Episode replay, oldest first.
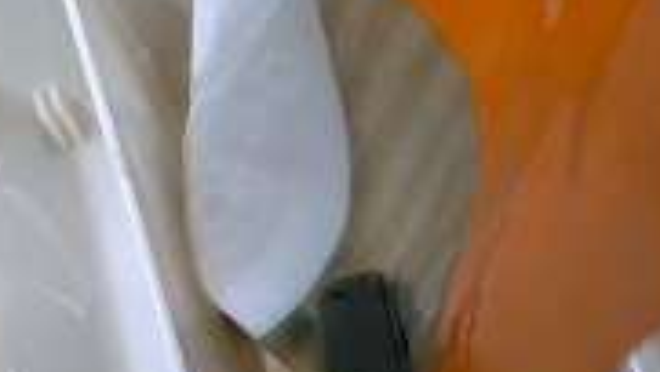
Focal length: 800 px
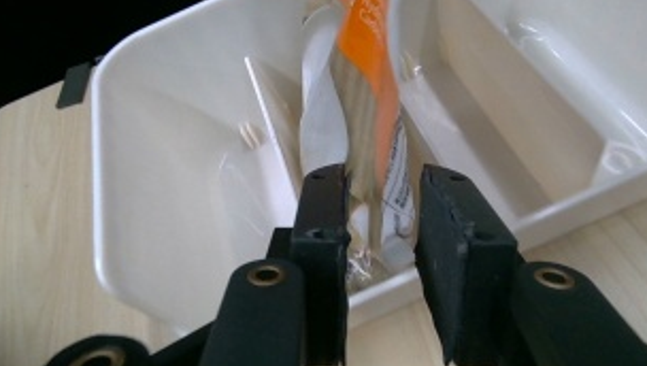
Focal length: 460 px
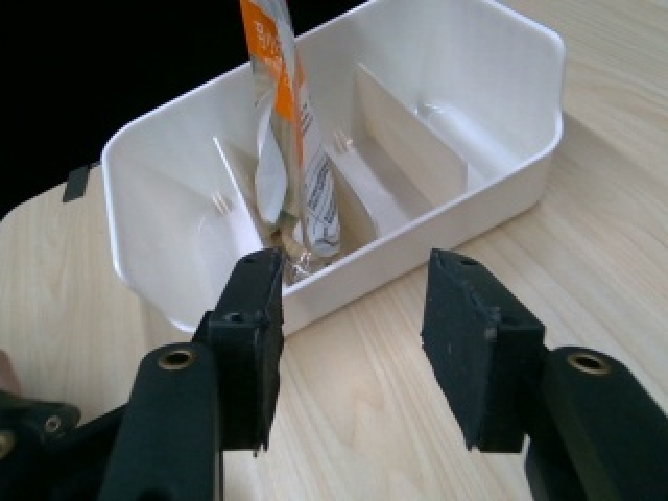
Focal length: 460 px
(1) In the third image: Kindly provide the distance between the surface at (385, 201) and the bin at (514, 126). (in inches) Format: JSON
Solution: {"answer_in": 3.5}
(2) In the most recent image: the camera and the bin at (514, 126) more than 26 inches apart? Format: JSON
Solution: {"answer": false}
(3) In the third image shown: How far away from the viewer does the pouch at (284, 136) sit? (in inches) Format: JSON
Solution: {"answer_in": 8.5}
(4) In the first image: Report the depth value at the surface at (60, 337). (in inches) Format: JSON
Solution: {"answer_in": 7.2}
